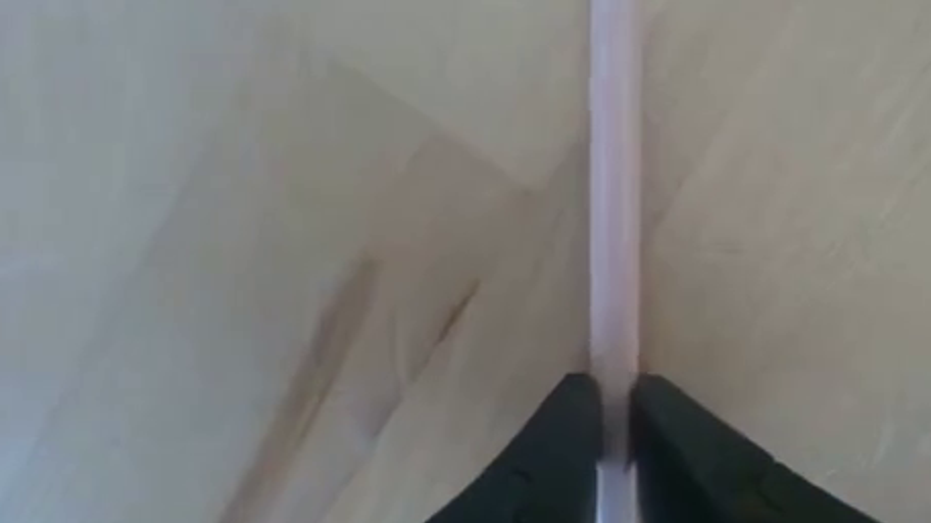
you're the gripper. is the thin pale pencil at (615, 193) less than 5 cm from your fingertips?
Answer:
yes
